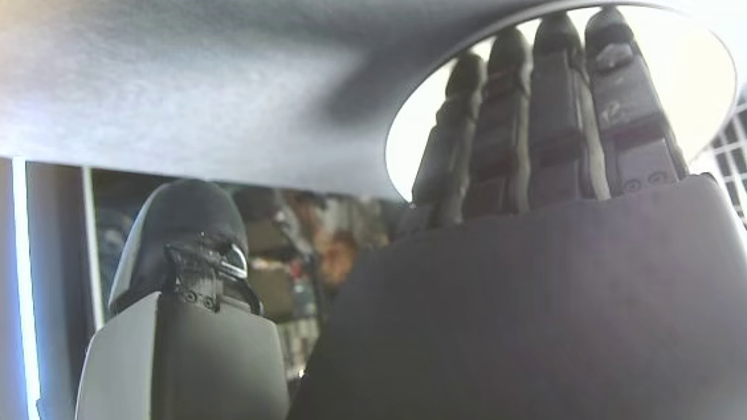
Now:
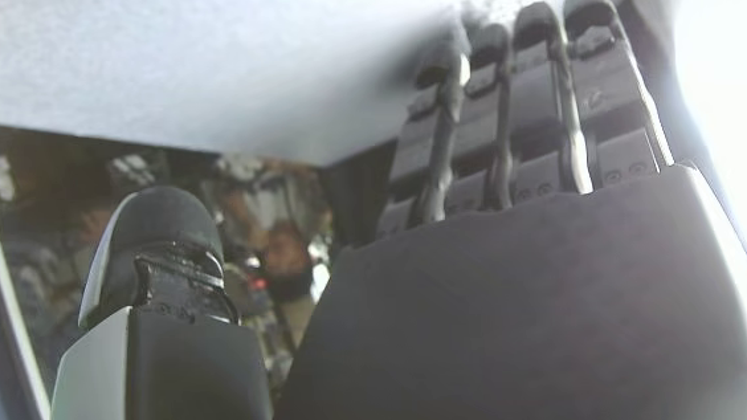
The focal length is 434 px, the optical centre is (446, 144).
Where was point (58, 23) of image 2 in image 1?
[225, 93]
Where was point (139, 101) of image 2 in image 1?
[272, 155]
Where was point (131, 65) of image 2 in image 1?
[279, 128]
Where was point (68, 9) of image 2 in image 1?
[240, 82]
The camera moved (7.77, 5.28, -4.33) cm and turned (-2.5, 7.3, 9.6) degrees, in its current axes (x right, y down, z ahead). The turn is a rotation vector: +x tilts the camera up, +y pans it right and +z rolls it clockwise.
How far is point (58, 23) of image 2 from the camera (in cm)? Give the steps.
In image 1: (225, 93)
Lens distortion: small
Without the rotation = (225, 93) rotated by (2.5, -7.3, -9.6) degrees = (141, 115)
Disparity in y = 115 - 23 = 92 px
Pixels from centre = 115 - 144 = -29 px
Depth = (focal length * move down - pixels from centre * move ahead) / disparity = (434 * 5.28 - (-29) * (-4.33)) / 92 = (2291.52 - 125.57) / 92 = 2165.95 / 92 = 23.5 cm
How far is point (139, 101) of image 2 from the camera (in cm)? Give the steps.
In image 1: (272, 155)
Lens distortion: small
Without the rotation = (272, 155) rotated by (2.5, -7.3, -9.6) degrees = (208, 172)
Disparity in y = 172 - 101 = 71 px
Pixels from centre = 172 - 144 = 28 px
Depth = (focal length * move down - pixels from centre * move ahead) / disparity = (434 * 5.28 - 28 * (-4.33)) / 71 = (2291.52 - (-121.24)) / 71 = 2412.76 / 71 = 34.0 cm
